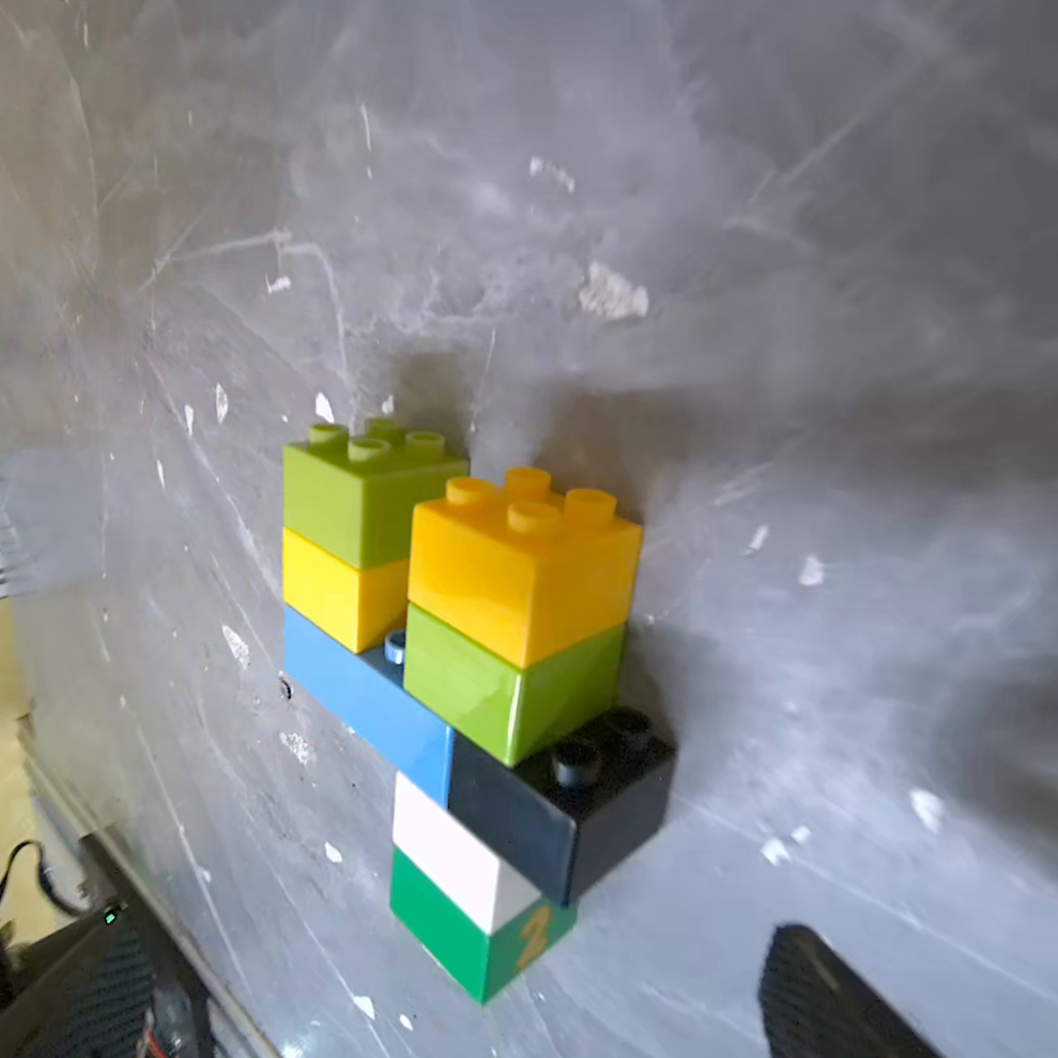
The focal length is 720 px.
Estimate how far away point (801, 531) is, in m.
0.120
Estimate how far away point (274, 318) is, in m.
0.229
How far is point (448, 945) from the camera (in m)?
0.159
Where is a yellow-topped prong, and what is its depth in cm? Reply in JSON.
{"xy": [524, 556], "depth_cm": 12.1}
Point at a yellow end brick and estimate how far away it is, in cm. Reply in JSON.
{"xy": [353, 600], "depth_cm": 15.9}
